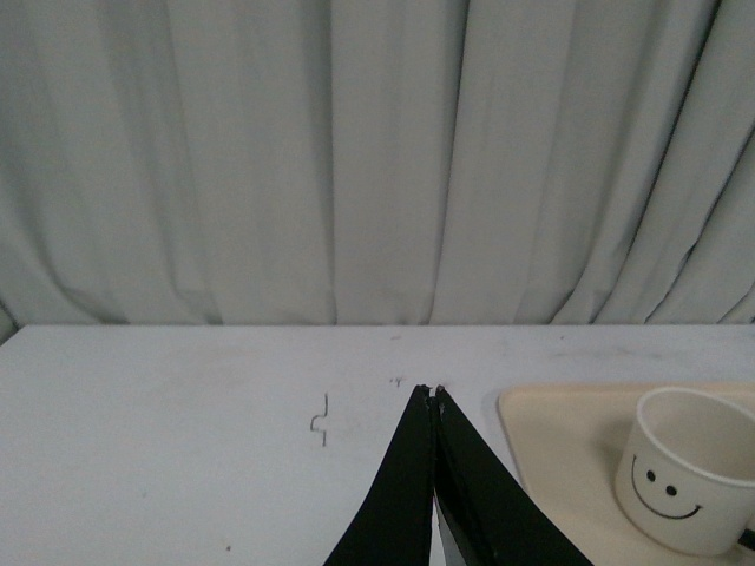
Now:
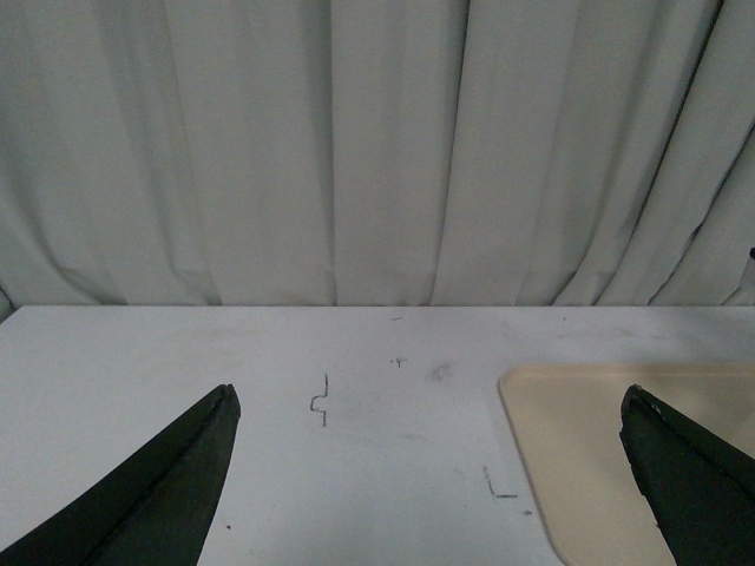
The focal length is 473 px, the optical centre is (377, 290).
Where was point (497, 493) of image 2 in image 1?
hidden
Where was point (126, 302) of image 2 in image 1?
[128, 322]
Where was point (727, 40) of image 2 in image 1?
[714, 69]
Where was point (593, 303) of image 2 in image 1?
[591, 322]
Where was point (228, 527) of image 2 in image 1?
[228, 549]
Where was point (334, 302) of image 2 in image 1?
[334, 321]
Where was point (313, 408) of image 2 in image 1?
[313, 428]
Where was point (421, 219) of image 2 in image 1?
[420, 240]
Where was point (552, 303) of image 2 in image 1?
[550, 322]
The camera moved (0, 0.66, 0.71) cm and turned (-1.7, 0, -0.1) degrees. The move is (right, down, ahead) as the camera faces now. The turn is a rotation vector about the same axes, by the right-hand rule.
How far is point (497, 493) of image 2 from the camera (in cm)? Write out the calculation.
Match in image 1: hidden, so can't triangulate
Depth by eye ≈ 37.3 cm
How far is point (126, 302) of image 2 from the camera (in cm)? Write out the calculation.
Match in image 1: (128, 322)
Lens distortion: small
With the camera's turn undone = (128, 322) rotated by (1.7, 0, 0.1) degrees = (128, 307)
Shift in y = 307 − 302 = 5 px, too small to triangulate
Depth by eye ≈ 58.8 cm
